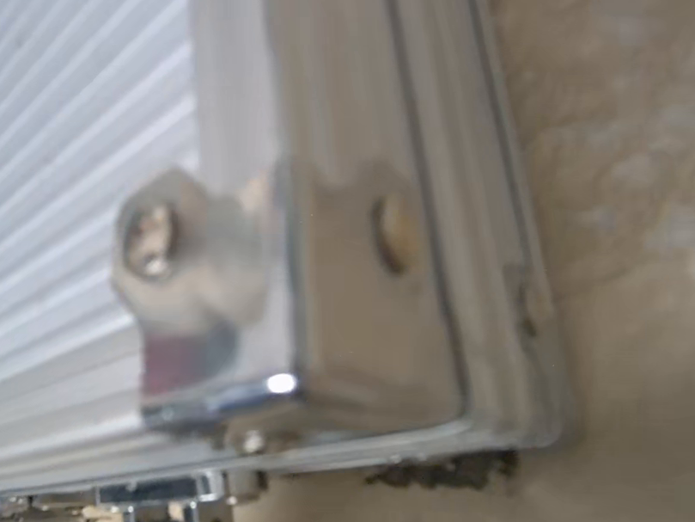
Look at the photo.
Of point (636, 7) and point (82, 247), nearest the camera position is point (82, 247).
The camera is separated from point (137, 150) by 59 millimeters.
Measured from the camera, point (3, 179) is 75 millimeters away.
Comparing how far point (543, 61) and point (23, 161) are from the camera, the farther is point (543, 61).
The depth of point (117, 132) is 62 millimeters.
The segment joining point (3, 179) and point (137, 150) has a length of 31 millimeters.
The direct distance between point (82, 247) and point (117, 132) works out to 12 millimeters.
